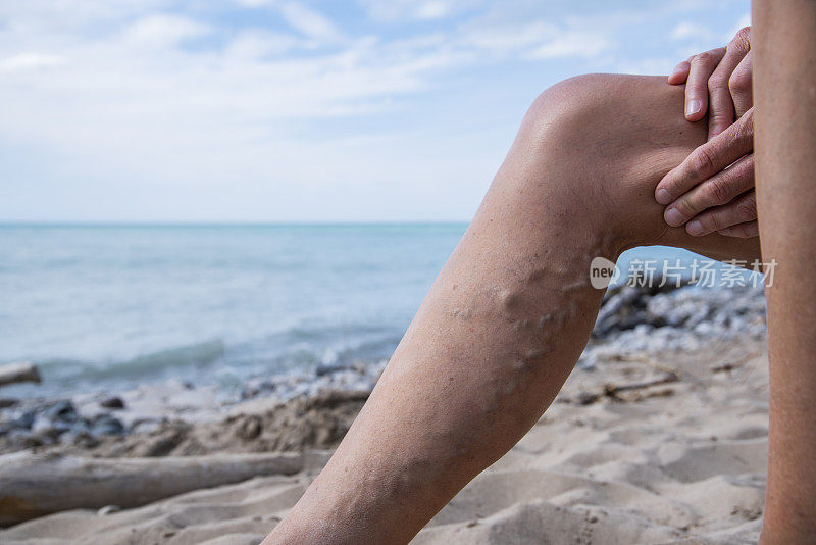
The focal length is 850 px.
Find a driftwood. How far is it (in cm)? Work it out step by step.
Position in the image: (624, 388)
Edge pixels: (577, 400), (677, 376)
Size in pixels = √((677 − 577)² + (400 − 376)²) = 103 px
Real size ≈ 40.0 cm
Distance from the camera = focal length × real size / size in pixels = 850 × 40.0 / 103 = 330.1 cm
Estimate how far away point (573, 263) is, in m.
1.216
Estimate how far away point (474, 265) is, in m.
1.257
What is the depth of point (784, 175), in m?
0.972
